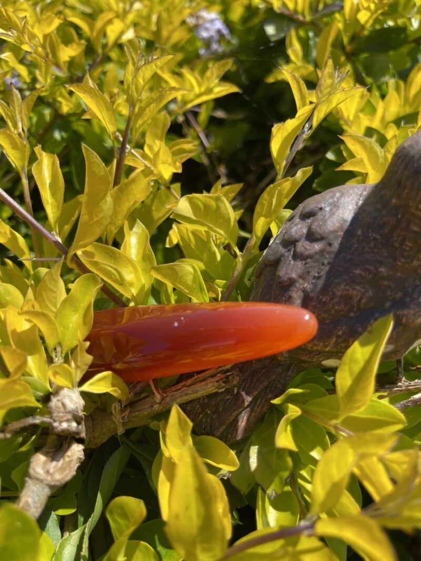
Input: Which one is more distant from the lens: the small purple flower located at (209,31) or the orange gemstone wand?
Output: The small purple flower.
Input: I need to know: is the point at (46,134) nearer the camera than the point at (371,286) is?
Output: No.
Input: From the orange gemstone wand located at (193,337), how far is the thin branch located at (152,407)?
Output: Approx. 4.0 centimeters.
Input: Estimate the real-world distance between the green leaf located at (93,203) and the point at (117,446).
Output: Approx. 10.7 centimeters.
Input: Compute the depth of the thin branch located at (152,407) in camera coordinates.
Output: Approx. 34.6 centimeters.
Input: Is it more than 20 centimeters from the camera to the green leaf located at (93,203)?
Output: Yes.
Input: What's the as-the-crow-flies distance from the point at (46,134) to the small purple flower located at (209,31)?
Output: Approx. 15.7 centimeters.
